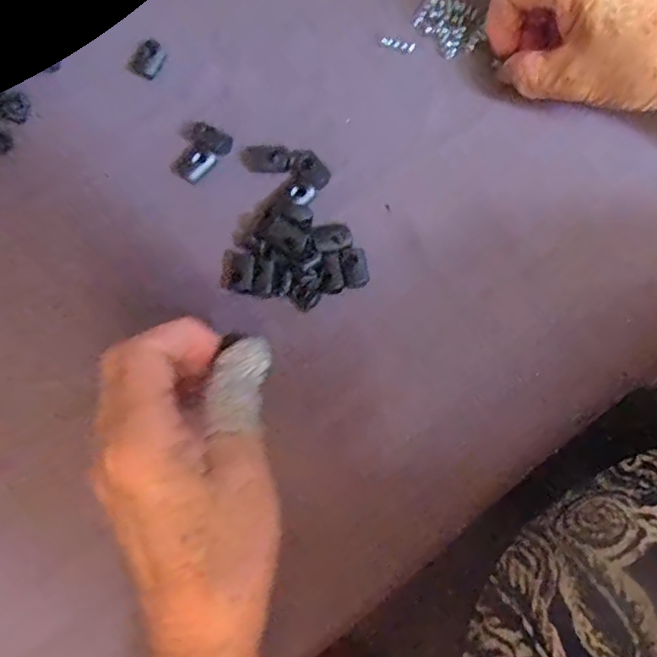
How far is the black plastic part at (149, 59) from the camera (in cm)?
32.8
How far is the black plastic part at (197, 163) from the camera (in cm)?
31.6
